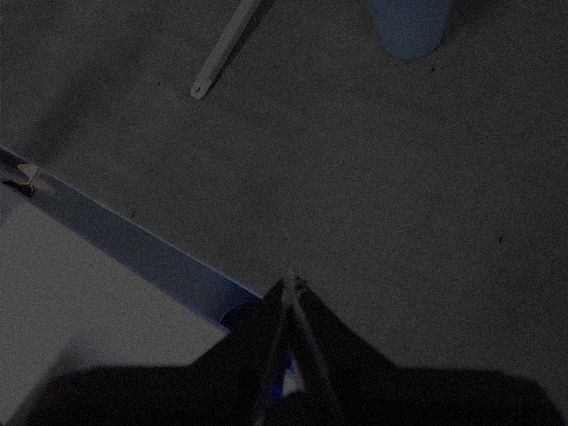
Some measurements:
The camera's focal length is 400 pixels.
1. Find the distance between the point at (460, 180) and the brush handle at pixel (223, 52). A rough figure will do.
284 millimeters
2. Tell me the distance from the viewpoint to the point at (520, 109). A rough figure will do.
336 millimeters
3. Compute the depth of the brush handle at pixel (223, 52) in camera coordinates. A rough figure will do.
442 millimeters
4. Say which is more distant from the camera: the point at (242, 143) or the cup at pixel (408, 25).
the point at (242, 143)
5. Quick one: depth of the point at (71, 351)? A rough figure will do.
406 millimeters
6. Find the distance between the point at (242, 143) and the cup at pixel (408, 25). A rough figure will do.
188 millimeters
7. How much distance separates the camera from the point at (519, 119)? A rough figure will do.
334 millimeters
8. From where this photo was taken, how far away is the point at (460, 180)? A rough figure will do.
335 millimeters
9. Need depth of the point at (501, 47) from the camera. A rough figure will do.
356 millimeters
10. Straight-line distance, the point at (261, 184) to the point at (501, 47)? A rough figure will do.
248 millimeters
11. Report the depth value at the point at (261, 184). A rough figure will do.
392 millimeters
